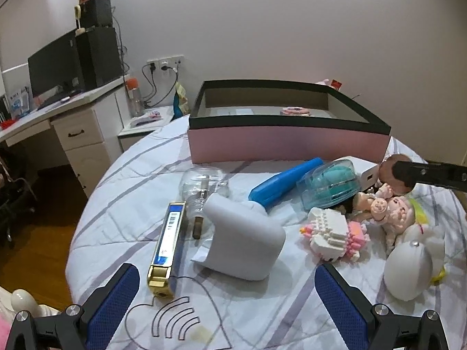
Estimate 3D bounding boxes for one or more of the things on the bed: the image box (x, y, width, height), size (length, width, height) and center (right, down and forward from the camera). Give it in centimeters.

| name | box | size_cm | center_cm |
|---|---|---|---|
| white curved plastic object | [192, 193, 94, 88] | [5.8, 3.1, 4.8] | [0.2, 4.4, 13.1] |
| white and pink block toy | [300, 208, 70, 54] | [5.7, 3.6, 2.2] | [8.1, 4.8, 14.6] |

